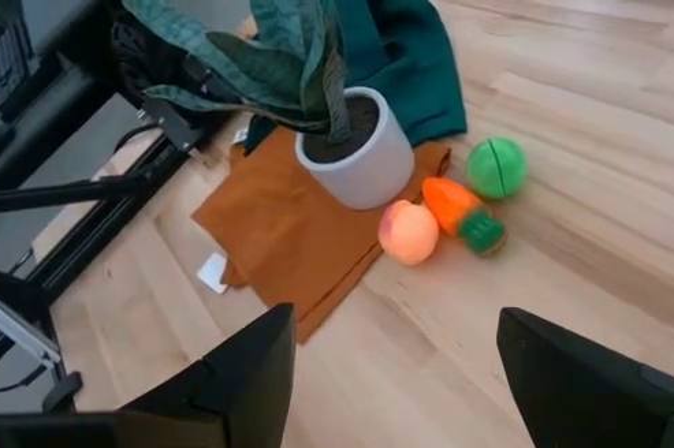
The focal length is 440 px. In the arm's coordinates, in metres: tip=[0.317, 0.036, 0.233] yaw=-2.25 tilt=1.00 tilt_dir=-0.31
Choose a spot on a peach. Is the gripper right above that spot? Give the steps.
Peach: at (408, 231)
Where the gripper would land: (544, 444)
Offset right in the picture ~ -0.066 m
Offset up in the picture ~ 0.160 m
Picture right, in the arm's axes = (cos(yaw), sin(yaw)) = (cos(-2.25), sin(-2.25)) = (-0.628, -0.778)
Picture up, in the arm's axes = (-sin(yaw), cos(yaw)) = (0.778, -0.628)
Move = offset right * picture right + offset up * picture up = -0.066 * (-0.628, -0.778) + 0.160 * (0.778, -0.628) = (0.166, -0.049) m
New position = tip + move = (0.317, 0.036) + (0.166, -0.049) = (0.483, -0.013) m
Length of the move = sqrt(0.166**2 + (-0.049)**2) = 0.173 m
Lined up (within 0.02 m)? 0.173 >= 0.02, so no
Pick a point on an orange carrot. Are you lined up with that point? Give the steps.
Orange carrot: at (455, 206)
Where the gripper would land: (544, 444)
Offset right in the picture ~ -0.026 m
Offset up in the picture ~ 0.176 m
Picture right, in the arm's axes = (cos(yaw), sin(yaw)) = (cos(-2.25), sin(-2.25)) = (-0.628, -0.778)
Picture up, in the arm's axes = (-sin(yaw), cos(yaw)) = (0.778, -0.628)
Move = offset right * picture right + offset up * picture up = -0.026 * (-0.628, -0.778) + 0.176 * (0.778, -0.628) = (0.153, -0.090) m
New position = tip + move = (0.317, 0.036) + (0.153, -0.090) = (0.470, -0.054) m
Length of the move = sqrt(0.153**2 + (-0.090)**2) = 0.178 m
Lined up (within 0.02 m)? 0.178 >= 0.02, so no
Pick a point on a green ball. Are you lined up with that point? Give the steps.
Green ball: at (495, 165)
Where the gripper would land: (544, 444)
Offset right in the picture ~ 0.011 m (measured parallel to the ground, though from here the point appears left of the landing spot)
Offset up in the picture ~ 0.200 m
Picture right, in the arm's axes = (cos(yaw), sin(yaw)) = (cos(-2.25), sin(-2.25)) = (-0.628, -0.778)
Picture up, in the arm's axes = (-sin(yaw), cos(yaw)) = (0.778, -0.628)
Move = offset right * picture right + offset up * picture up = 0.011 * (-0.628, -0.778) + 0.200 * (0.778, -0.628) = (0.149, -0.134) m
New position = tip + move = (0.317, 0.036) + (0.149, -0.134) = (0.466, -0.098) m
Length of the move = sqrt(0.149**2 + (-0.134)**2) = 0.200 m
Lined up (within 0.02 m)? 0.200 >= 0.02, so no
